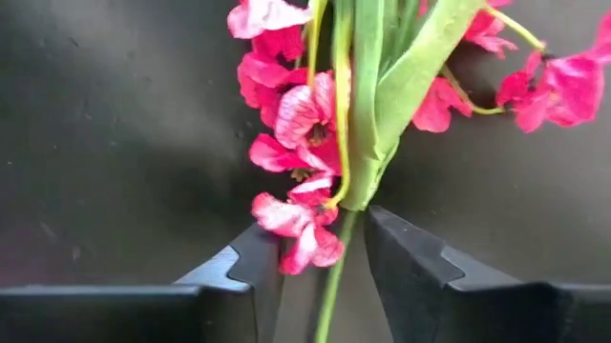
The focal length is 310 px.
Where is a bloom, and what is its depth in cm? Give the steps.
Location: (431, 118)
Edge pixels: (419, 128), (456, 93)
Apparent span = √((456 - 419)² + (128 - 93)²) = 51 px
True span ≈ 1.9 cm
Depth = focal length × true span / apparent span = 310 × 1.9 / 51 = 11.5 cm
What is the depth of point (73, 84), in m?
0.120
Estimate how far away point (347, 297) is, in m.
0.135
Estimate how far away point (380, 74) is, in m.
0.093
